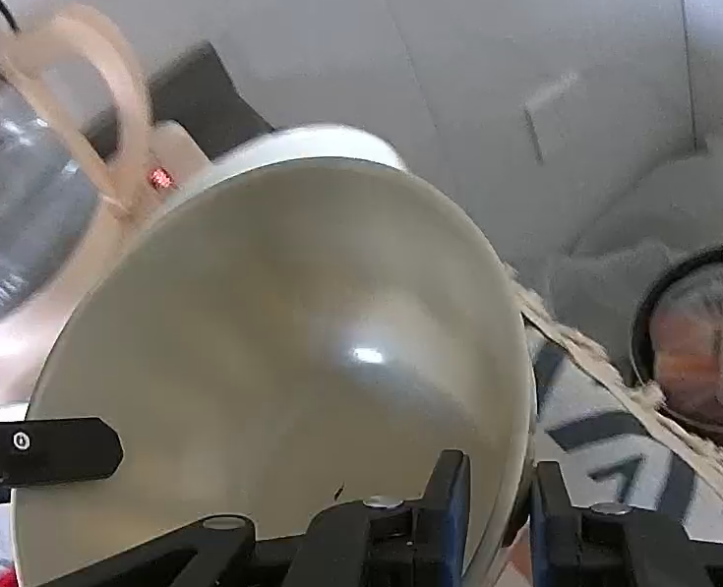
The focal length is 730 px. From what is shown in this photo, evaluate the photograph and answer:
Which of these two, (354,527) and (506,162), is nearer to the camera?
(354,527)

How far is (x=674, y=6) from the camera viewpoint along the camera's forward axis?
2.645 feet

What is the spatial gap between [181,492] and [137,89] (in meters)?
0.301

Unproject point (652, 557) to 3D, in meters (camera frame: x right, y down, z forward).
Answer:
(0.033, 0.032, 0.078)

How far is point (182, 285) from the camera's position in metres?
0.205

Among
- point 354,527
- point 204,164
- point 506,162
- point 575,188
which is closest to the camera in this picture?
point 354,527

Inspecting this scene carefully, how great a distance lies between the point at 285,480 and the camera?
0.199m

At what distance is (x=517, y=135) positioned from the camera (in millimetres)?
801

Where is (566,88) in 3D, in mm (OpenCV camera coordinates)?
(229, -238, 798)

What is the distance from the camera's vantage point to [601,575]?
0.293 feet

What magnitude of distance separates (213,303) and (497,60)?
1.981 feet

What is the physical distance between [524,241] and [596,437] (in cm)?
64.0

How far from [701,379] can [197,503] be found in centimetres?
58.4

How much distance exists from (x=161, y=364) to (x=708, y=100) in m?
0.902

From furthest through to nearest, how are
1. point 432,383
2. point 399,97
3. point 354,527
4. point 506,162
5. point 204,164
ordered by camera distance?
point 506,162, point 399,97, point 204,164, point 432,383, point 354,527

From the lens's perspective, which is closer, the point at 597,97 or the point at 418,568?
the point at 418,568

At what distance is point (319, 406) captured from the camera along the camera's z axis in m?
0.205

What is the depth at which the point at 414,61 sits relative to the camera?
68.2cm

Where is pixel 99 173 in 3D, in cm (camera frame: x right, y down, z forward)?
(-17.0, -7.5, 44.9)

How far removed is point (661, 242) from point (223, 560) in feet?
2.717

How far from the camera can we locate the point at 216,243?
8.04 inches

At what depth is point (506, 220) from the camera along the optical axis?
86.5 centimetres

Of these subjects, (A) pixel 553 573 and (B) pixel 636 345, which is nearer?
(A) pixel 553 573
